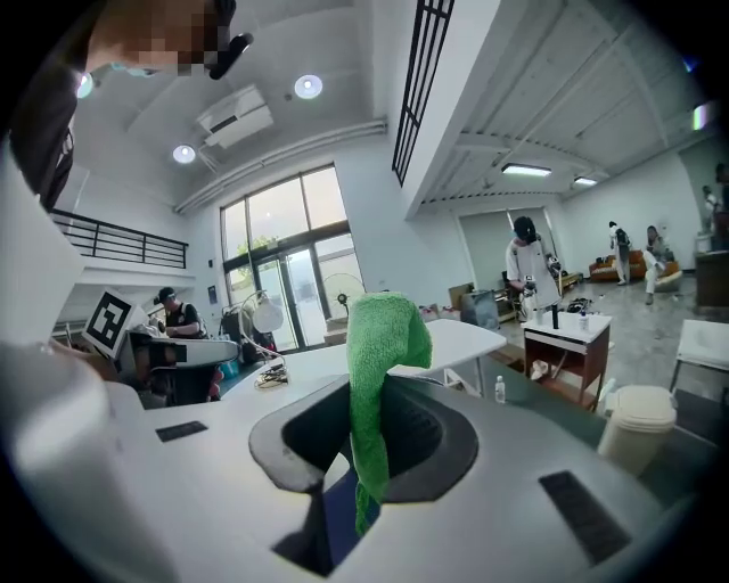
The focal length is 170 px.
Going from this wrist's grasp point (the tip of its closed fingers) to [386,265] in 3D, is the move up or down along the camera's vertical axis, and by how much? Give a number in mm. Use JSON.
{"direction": "up", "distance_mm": 585}

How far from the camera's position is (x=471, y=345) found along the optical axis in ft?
1.874

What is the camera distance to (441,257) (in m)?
3.419

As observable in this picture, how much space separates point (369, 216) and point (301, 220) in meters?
1.649

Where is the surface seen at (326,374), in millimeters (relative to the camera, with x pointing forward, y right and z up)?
(659, -162, -336)

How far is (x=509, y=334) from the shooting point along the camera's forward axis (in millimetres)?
2373

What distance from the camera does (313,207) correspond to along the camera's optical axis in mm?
3799

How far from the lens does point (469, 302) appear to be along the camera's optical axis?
2975 millimetres

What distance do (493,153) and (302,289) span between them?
4398 mm

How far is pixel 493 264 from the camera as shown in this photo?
3.391m

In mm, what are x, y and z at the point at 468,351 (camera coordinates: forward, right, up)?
(532, 357, -206)

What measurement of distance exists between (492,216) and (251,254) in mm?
5971

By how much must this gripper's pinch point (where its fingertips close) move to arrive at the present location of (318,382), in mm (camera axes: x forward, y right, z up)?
(483, -170, -283)

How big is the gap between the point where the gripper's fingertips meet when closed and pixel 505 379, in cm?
170.3

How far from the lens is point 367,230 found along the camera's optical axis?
351.1 centimetres

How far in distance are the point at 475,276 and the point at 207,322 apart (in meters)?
6.550

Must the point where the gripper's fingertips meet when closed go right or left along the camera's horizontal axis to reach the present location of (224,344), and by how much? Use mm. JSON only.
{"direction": "left", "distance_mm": 171}

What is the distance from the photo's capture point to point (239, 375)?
279.4cm

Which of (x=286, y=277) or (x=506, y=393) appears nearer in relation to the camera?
(x=506, y=393)

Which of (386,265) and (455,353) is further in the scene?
(386,265)

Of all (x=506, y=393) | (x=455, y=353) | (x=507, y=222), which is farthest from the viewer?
(x=507, y=222)

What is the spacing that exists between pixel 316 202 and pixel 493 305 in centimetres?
444.6

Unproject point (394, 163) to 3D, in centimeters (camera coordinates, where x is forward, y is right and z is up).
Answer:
(326.5, 63.3, 283.4)

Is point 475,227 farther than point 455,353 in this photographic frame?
Yes

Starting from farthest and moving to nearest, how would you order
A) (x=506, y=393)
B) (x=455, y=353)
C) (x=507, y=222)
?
(x=507, y=222) → (x=506, y=393) → (x=455, y=353)

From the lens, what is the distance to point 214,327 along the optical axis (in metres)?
3.490

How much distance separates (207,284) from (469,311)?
6.081 m
